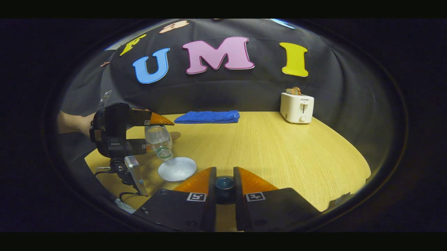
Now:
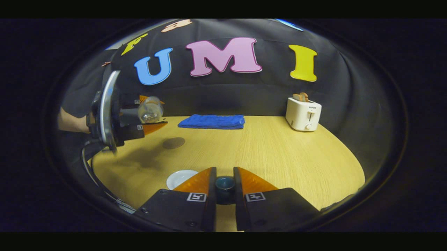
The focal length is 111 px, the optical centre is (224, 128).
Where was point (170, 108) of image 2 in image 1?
[167, 105]
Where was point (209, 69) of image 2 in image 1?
[204, 67]
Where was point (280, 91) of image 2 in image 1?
[273, 86]
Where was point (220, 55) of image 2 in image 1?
[215, 53]
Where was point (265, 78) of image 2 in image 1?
[258, 74]
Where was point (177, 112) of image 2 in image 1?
[174, 109]
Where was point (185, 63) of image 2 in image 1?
[181, 62]
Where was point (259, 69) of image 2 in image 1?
[252, 66]
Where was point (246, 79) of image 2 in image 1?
[239, 75]
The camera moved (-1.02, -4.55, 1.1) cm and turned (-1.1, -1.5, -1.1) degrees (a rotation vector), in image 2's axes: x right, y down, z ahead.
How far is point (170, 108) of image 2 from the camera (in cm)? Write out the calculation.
Match in image 1: (167, 105)
Lens distortion: too large to triangulate
Depth ≈ 71.8 cm
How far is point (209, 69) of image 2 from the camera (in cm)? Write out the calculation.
Match in image 1: (204, 67)
Lens distortion: too large to triangulate
Depth ≈ 53.7 cm
